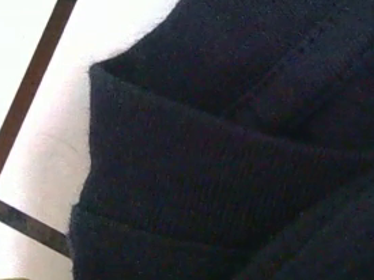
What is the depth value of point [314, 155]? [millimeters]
That's 94 mm.

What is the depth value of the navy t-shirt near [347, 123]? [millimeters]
97 mm from the camera.

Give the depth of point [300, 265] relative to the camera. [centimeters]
It's 9.3 cm away.

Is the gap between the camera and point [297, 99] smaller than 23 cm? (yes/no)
Yes

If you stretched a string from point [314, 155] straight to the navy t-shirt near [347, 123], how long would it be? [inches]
Somewhere around 0.4 in.

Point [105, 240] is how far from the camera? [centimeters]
I'd say 9.8 cm.

